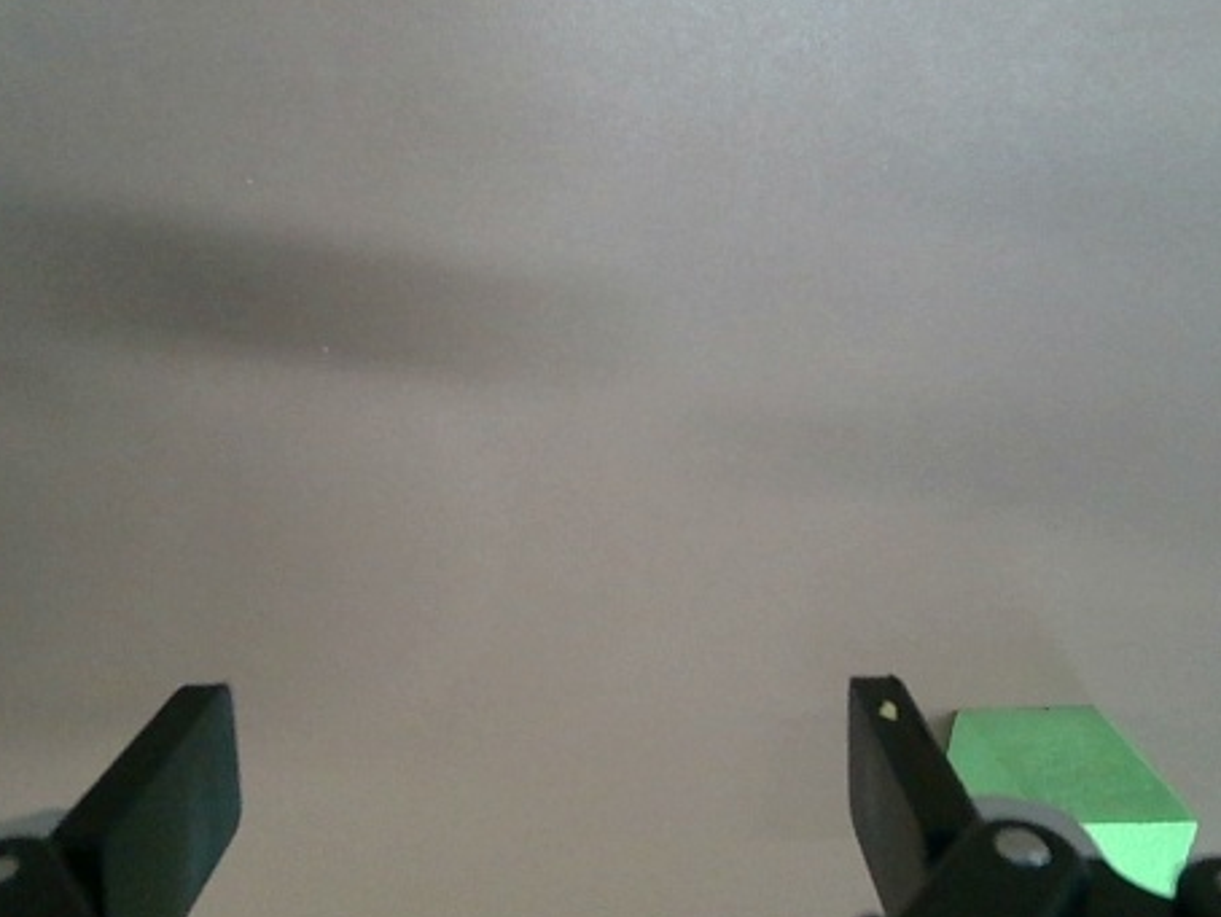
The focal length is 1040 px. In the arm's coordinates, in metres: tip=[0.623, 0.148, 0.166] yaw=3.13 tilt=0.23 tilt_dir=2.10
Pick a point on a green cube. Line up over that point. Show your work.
Green cube: at (1066, 759)
Going straight down, the gripper lands at: (507, 339)
Error right in the picture ≈ 0.196 m
Error up in the picture ≈ -0.165 m
Picture right, in the arm's axes = (cos(yaw), sin(yaw)) = (cos(3.13), sin(3.13)) = (-1.000, 0.012)
Picture up, in the arm's axes = (-sin(yaw), cos(yaw)) = (-0.012, -1.000)
Move = error right * picture right + error up * picture up = 0.196 * (-1.000, 0.012) + (-0.165) * (-0.012, -1.000) = (-0.194, 0.167) m
Target = tip + move = (0.623, 0.148) + (-0.194, 0.167) = (0.429, 0.315) m
Distance to move = sqrt((-0.194)^2 + 0.167^2) = 0.256 m
Lined up to begin with (within 0.02 m)? 0.256 >= 0.02, so no
